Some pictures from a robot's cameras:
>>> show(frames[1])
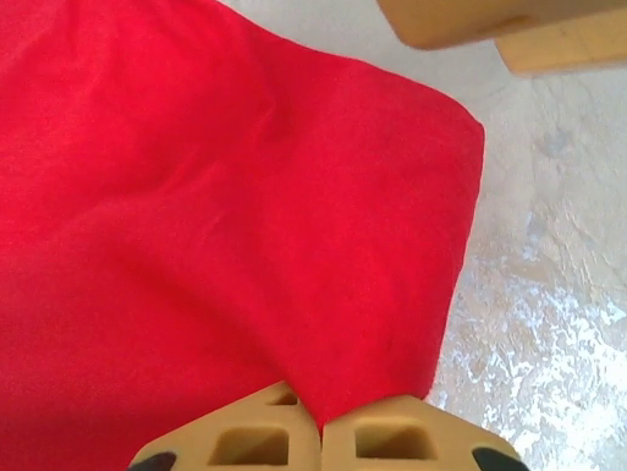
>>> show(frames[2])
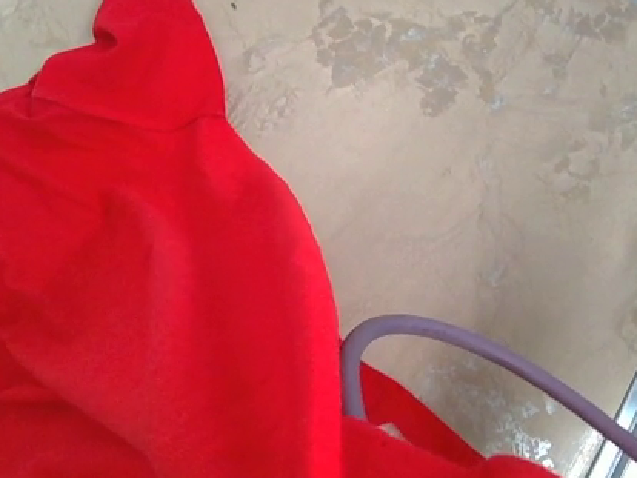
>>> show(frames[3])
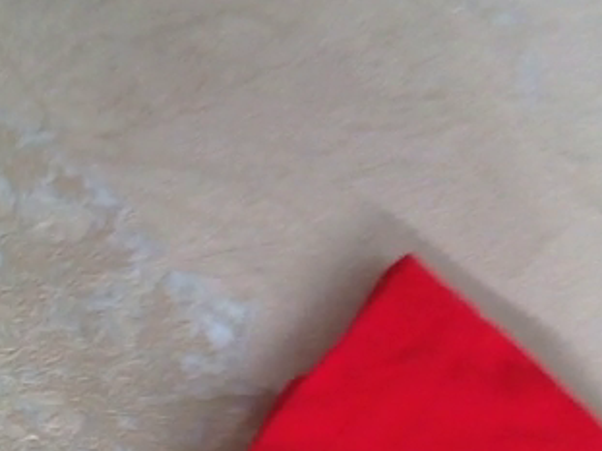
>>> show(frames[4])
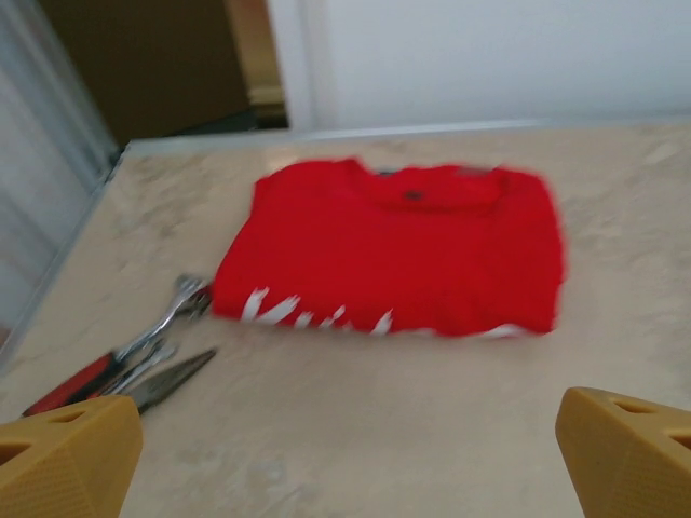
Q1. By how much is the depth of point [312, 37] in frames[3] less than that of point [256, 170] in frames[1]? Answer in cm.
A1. 9.4 centimeters

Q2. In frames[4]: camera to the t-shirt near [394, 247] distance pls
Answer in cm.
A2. approx. 32.3 centimeters

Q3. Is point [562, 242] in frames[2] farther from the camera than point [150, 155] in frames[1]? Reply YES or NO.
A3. YES

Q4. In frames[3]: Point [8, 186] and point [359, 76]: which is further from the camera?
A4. point [359, 76]

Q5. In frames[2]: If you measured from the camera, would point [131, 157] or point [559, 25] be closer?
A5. point [131, 157]

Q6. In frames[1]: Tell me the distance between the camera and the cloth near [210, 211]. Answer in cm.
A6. approx. 26.6 centimeters

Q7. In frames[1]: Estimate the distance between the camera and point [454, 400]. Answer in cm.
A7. approx. 23.8 centimeters

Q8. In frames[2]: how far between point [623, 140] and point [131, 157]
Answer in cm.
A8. approx. 40.9 centimeters

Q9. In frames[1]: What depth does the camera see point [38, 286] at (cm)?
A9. approx. 26.2 centimeters

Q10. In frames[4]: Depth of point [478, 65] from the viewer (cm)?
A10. approx. 51.8 centimeters

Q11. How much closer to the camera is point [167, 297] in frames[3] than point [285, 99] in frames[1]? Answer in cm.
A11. 12.7 centimeters

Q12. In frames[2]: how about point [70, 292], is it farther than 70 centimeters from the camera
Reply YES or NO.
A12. NO

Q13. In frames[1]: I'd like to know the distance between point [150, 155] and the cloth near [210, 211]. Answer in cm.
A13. approx. 6.6 centimeters

